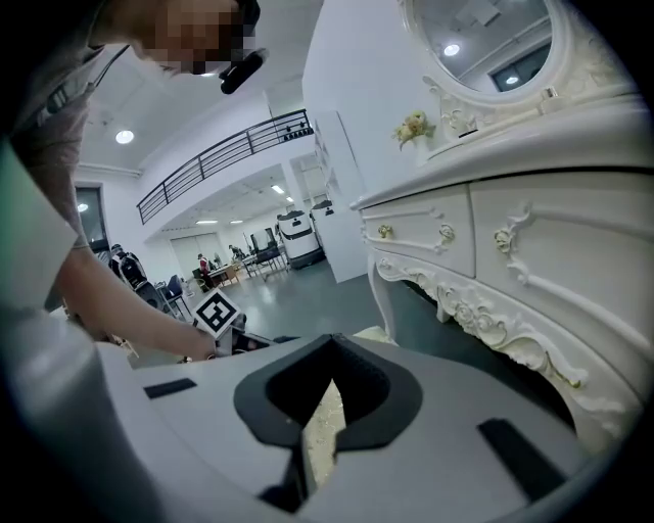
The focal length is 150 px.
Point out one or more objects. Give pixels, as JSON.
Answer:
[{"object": "seat", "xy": [324, 420]}, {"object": "dresser", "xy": [511, 255]}]

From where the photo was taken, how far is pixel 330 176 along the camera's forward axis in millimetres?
1876

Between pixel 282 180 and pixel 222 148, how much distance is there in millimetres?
1929

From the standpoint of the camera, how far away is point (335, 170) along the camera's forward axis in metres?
1.542

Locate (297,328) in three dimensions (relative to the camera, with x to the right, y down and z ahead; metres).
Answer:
(-0.287, 0.590, 1.252)

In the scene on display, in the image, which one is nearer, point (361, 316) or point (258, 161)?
point (361, 316)

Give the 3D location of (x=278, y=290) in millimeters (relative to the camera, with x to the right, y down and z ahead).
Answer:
(-816, 475, 2295)

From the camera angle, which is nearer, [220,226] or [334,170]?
[334,170]

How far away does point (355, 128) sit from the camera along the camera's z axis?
3.830ft

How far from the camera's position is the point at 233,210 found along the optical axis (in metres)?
4.665

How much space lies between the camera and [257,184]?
391.3 cm

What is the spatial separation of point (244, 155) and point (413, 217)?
4.564 metres

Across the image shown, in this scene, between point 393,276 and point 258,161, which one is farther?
point 258,161

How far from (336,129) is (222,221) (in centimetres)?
509.3

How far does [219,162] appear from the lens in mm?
3153

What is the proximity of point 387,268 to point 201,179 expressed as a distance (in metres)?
5.091

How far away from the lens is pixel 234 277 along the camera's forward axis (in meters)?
3.997

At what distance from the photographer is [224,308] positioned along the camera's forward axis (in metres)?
0.227
